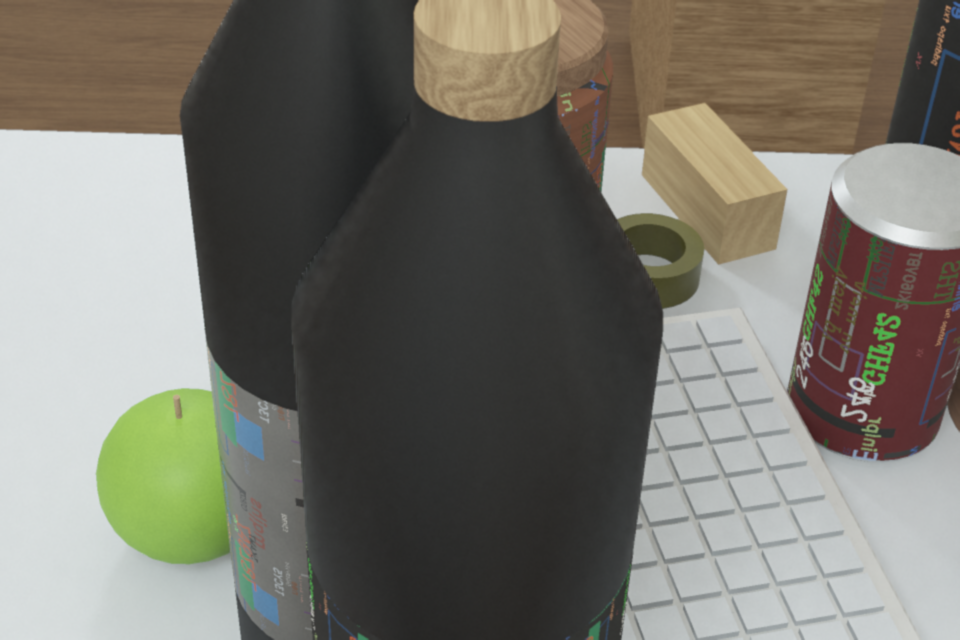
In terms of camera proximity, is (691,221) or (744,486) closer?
(744,486)

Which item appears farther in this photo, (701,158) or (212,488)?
(701,158)

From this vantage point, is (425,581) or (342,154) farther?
(342,154)

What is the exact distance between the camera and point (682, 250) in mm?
747

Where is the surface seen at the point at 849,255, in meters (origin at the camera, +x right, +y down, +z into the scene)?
(0.141, -0.025, 0.602)

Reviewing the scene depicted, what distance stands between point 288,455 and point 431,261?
153mm

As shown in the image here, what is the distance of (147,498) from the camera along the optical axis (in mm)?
571

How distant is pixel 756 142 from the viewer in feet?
7.148

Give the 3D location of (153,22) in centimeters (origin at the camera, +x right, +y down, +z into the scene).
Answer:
(-54.9, -50.1, 264.5)

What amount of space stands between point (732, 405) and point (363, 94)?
31.4 centimetres

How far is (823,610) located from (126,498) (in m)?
0.259

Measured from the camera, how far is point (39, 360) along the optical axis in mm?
696

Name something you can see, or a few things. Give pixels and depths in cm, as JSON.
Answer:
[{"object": "can", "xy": [882, 306], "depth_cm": 60.4}]

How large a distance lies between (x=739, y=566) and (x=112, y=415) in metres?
0.271

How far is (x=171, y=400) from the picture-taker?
59.1 cm

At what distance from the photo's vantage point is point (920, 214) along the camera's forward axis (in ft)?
1.936

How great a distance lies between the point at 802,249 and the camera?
77.1 centimetres

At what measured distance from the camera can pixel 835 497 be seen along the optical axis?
627 mm
